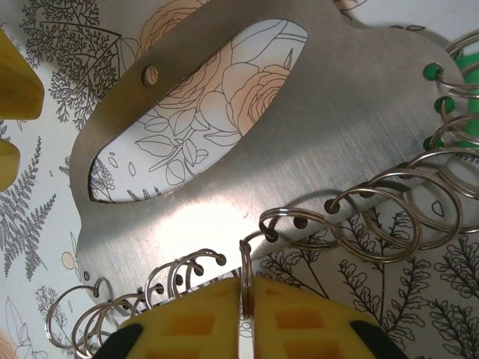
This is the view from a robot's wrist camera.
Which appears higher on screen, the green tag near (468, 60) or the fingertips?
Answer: The green tag near (468, 60)
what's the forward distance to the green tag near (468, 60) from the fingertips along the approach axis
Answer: 6 millimetres
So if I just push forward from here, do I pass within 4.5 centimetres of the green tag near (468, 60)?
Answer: No
